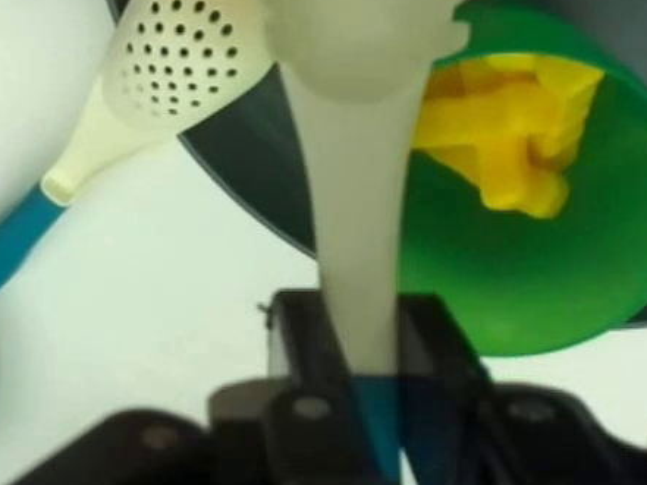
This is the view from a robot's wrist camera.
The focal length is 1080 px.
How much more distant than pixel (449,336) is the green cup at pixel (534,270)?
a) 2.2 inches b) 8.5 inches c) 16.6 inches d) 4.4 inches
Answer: d
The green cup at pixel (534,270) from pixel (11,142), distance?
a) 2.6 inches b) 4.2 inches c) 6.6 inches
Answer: c
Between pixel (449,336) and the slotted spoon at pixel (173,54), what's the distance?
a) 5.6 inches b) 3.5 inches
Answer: a
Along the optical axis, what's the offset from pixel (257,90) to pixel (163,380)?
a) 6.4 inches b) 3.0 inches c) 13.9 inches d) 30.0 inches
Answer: b
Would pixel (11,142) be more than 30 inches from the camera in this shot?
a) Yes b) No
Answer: b
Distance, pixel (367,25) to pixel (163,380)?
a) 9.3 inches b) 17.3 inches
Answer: a
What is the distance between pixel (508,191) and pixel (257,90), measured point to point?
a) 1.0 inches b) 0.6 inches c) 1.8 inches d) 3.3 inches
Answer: d
